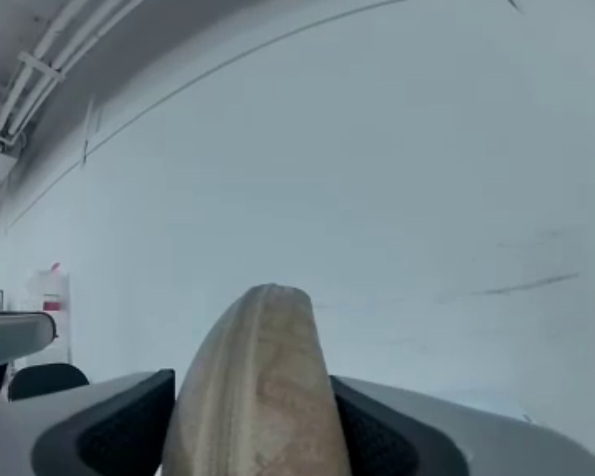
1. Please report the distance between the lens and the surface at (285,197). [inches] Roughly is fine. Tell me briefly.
Approximately 30 inches.
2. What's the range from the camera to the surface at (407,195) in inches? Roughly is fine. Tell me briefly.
About 26 inches.
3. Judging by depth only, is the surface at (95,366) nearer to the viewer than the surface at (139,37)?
Yes.
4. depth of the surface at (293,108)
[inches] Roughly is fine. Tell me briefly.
Maybe 32 inches.
